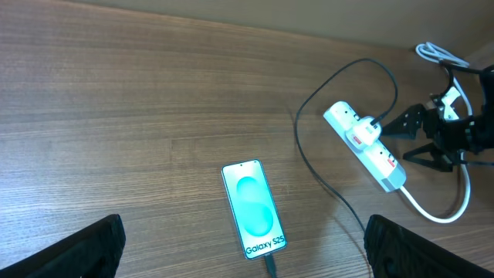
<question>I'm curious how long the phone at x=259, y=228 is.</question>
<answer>0.146 m</answer>
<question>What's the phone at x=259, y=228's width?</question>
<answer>0.069 m</answer>
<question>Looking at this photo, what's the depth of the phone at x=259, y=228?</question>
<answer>0.385 m</answer>
